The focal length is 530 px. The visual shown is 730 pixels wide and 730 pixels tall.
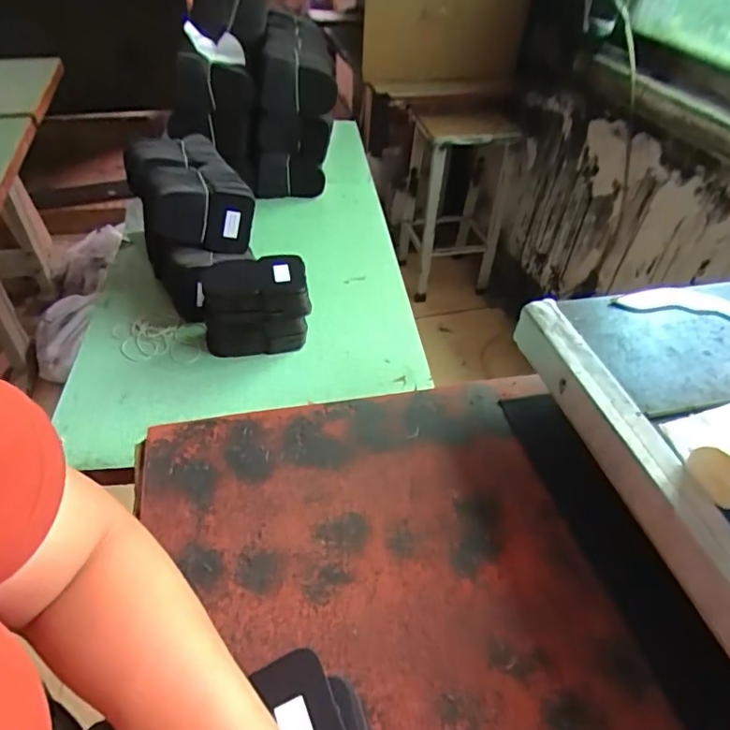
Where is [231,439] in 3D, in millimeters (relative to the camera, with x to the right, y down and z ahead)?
(-151, 84, 596)

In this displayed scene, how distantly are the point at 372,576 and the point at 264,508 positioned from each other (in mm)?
131

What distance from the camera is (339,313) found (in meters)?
0.909

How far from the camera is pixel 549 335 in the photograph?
22.24 inches

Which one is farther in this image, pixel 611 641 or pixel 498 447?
pixel 498 447

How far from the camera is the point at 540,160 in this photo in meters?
1.816

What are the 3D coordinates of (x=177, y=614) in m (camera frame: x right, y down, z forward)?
(-0.123, 0.163, 0.345)

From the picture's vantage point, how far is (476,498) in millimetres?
557

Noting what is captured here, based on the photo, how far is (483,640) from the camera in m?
0.462

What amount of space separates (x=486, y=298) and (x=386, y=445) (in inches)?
70.68

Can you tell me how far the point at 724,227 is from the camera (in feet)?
4.013

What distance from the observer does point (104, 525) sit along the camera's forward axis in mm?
343

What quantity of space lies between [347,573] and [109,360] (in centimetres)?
51.6

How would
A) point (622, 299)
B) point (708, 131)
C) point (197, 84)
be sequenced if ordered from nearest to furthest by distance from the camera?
point (622, 299)
point (197, 84)
point (708, 131)

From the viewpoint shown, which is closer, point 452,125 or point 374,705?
point 374,705

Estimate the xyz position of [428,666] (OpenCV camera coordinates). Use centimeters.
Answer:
(5.3, 25.5, 44.5)

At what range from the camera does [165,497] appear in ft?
1.758

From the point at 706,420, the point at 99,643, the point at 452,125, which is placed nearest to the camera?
the point at 99,643

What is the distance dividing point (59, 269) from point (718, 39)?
2.146m

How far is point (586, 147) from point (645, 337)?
1.189 m

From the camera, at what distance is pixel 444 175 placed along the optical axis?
1646mm

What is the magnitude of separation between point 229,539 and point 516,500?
0.297 metres

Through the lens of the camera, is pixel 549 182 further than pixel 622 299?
Yes
